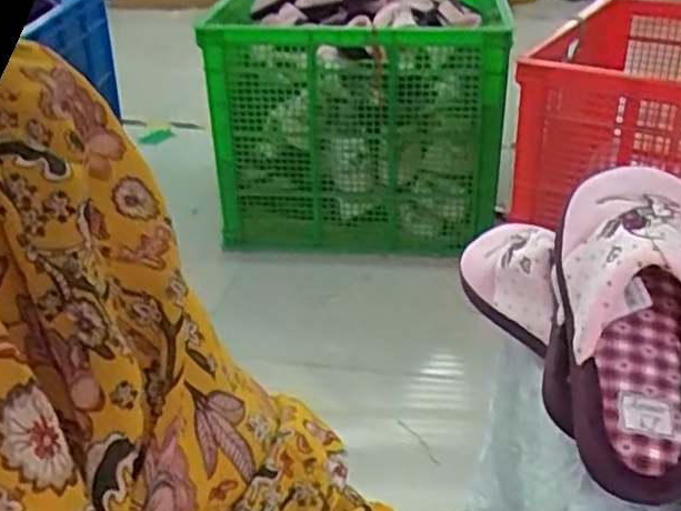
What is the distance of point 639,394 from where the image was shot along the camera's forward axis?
47.5 cm

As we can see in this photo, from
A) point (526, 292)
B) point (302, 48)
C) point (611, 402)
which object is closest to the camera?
point (611, 402)

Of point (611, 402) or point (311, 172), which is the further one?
point (311, 172)

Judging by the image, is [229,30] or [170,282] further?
[229,30]

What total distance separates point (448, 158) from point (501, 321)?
1.00 metres

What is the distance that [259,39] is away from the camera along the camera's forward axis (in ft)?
5.11

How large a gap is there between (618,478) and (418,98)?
3.880ft

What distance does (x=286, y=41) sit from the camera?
1.54 meters

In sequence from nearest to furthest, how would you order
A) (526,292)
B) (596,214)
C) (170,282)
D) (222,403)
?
(170,282) < (222,403) < (596,214) < (526,292)

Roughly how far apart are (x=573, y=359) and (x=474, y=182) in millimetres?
1173

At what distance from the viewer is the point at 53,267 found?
227mm

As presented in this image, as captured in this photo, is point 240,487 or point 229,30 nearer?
point 240,487

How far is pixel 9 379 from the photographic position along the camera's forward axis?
0.693 feet

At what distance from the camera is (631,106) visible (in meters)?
1.23

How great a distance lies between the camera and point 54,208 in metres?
0.23

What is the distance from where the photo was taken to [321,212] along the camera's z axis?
1.70 m

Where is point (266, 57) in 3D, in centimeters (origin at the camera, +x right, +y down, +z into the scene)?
(-15.0, -39.9, 156.8)

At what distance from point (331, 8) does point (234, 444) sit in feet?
5.12

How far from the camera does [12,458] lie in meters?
0.21

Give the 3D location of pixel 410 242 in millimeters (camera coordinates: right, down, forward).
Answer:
(153, -28, 1704)

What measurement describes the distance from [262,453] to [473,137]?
1.35 metres

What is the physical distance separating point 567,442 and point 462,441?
75.6cm

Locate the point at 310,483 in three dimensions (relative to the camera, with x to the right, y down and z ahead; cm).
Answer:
(-1.2, 9.0, 31.4)
